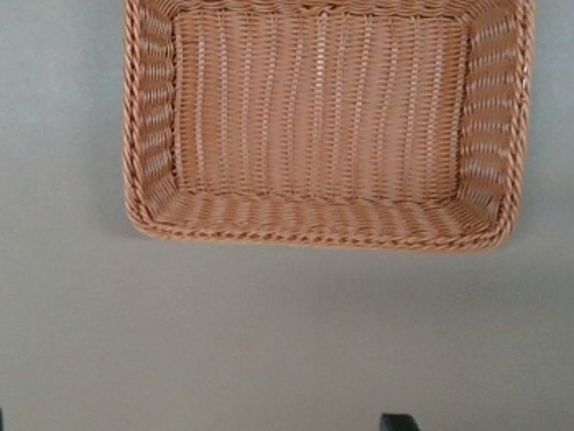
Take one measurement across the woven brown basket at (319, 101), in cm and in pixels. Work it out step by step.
Actual size ≈ 34.1 cm
Edges: (125, 93), (526, 109)
Apparent size = √((526 − 125)² + (109 − 93)²) = 401 px
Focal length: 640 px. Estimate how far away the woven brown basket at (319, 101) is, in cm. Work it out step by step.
Depth = focal length × actual size ÷ apparent size = 640 × 34.1 ÷ 401 = 54.4 cm
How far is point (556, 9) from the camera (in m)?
0.590
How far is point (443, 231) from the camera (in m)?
0.572
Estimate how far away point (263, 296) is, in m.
0.635
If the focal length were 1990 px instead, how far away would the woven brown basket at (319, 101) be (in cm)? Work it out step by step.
Depth = focal length × actual size ÷ apparent size = 1990 × 34.1 ÷ 401 = 169.2 cm
